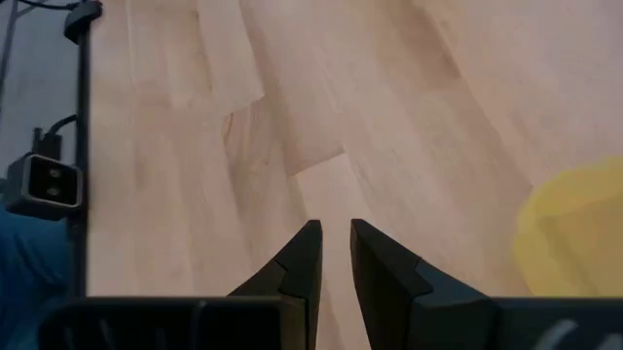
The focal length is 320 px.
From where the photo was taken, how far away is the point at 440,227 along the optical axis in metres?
0.19

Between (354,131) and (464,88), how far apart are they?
7.9 cm

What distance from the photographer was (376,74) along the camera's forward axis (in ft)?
0.78

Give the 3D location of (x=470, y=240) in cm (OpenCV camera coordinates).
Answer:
(9.4, 3.7, 18.1)

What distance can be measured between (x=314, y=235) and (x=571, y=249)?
0.518 ft

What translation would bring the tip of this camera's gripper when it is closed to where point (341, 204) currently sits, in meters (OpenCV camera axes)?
(0.011, 0.001, 0.104)

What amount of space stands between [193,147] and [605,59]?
0.30 m

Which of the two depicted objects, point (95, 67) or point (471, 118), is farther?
point (95, 67)

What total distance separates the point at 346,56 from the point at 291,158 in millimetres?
94

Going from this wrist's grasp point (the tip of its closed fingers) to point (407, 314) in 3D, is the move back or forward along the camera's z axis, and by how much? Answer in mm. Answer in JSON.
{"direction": "back", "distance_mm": 50}

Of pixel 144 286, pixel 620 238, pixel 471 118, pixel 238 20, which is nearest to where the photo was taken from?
pixel 620 238

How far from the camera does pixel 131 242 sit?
260mm

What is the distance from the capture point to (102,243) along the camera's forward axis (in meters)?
0.27

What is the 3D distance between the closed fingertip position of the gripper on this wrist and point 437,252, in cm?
10.3

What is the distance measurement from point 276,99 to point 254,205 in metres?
0.09

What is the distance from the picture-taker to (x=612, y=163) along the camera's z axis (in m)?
0.17

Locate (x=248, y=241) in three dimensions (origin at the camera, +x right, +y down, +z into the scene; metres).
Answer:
(-0.043, 0.047, 0.226)

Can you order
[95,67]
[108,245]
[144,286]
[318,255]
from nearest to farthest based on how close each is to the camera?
1. [318,255]
2. [144,286]
3. [108,245]
4. [95,67]

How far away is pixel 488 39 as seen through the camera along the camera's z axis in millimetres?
218

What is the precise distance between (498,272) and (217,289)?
7.01 inches

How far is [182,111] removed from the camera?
0.957 feet

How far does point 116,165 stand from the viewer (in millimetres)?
297

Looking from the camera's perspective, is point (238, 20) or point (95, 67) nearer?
point (238, 20)

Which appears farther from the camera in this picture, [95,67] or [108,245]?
[95,67]

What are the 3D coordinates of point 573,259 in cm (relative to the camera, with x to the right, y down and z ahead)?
(13.8, 4.3, 16.3)

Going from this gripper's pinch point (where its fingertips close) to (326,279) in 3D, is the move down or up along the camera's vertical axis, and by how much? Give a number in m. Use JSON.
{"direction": "down", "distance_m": 0.047}

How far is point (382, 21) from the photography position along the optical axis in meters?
0.25
